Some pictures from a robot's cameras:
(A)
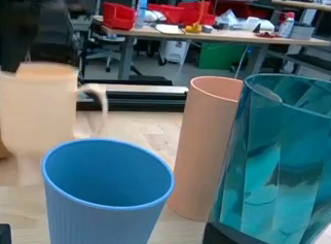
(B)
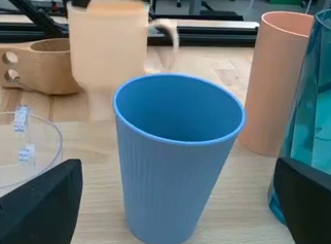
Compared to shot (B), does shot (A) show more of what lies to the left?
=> no
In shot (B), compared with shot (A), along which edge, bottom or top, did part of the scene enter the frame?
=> bottom
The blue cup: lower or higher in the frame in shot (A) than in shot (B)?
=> lower
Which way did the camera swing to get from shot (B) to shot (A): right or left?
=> right
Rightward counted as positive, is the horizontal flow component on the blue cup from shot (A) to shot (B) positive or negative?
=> positive
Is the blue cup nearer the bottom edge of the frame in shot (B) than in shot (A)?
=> no
